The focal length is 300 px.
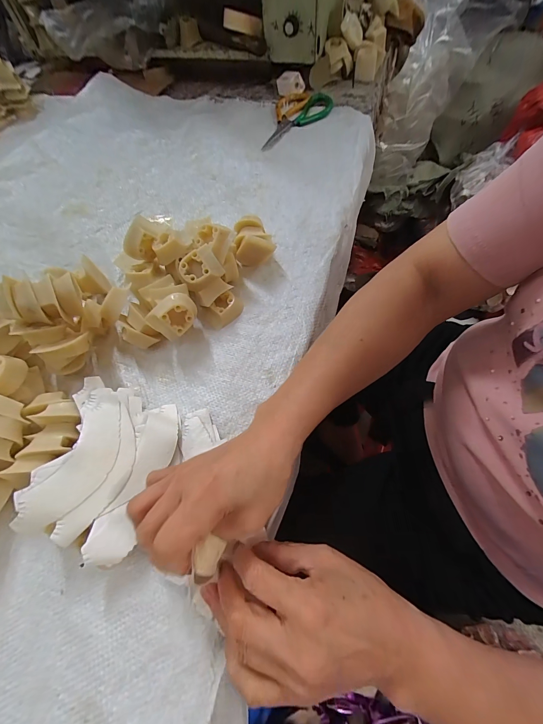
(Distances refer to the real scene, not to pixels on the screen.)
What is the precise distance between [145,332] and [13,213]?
0.377m

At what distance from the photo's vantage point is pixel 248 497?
19.2 centimetres

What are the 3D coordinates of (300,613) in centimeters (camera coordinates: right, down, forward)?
(1.6, 14.3, 17.1)

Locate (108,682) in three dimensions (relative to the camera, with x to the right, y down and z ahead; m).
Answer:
(-0.112, 0.219, 0.205)

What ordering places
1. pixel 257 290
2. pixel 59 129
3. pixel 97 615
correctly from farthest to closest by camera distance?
1. pixel 59 129
2. pixel 257 290
3. pixel 97 615

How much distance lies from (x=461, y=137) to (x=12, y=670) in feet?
5.470

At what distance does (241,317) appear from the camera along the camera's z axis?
34.9 cm

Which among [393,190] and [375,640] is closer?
[375,640]

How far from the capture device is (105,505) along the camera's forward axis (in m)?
0.233

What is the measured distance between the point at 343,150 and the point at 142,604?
63.7 centimetres

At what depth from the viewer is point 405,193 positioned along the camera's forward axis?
1035 millimetres

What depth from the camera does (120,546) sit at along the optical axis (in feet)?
0.733

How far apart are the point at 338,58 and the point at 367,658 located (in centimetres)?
89.6

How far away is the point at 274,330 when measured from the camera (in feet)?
1.104

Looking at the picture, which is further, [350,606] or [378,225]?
[378,225]

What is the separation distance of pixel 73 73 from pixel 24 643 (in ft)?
3.450

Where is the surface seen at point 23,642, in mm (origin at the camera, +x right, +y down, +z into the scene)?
(-181, 204, 218)

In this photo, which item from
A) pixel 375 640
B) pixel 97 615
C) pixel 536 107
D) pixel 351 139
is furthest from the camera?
pixel 536 107

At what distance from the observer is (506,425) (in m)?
0.223

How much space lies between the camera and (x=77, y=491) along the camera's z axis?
0.229m

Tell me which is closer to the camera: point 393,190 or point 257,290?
point 257,290

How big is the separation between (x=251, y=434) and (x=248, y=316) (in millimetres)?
166

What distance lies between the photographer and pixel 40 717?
0.651 feet
